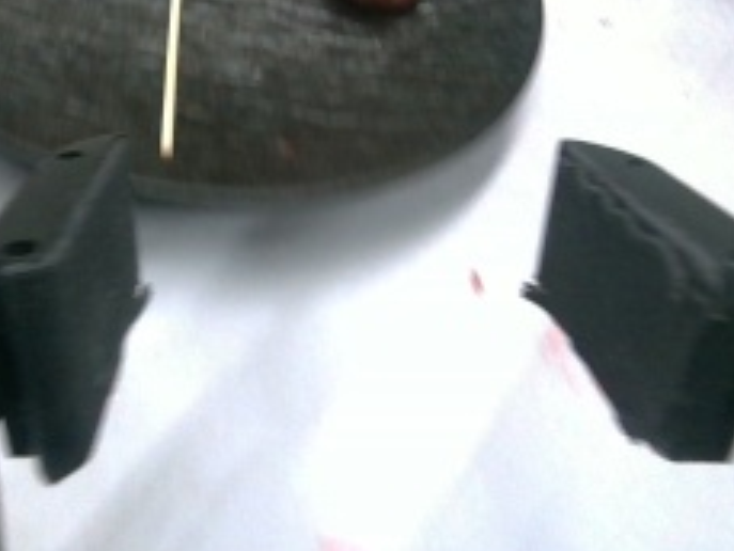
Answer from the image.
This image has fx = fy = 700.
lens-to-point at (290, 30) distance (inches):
8
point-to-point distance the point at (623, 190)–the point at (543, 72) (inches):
6
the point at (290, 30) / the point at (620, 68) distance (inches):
5
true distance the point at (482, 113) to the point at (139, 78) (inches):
4
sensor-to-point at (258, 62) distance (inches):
8
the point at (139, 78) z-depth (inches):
7
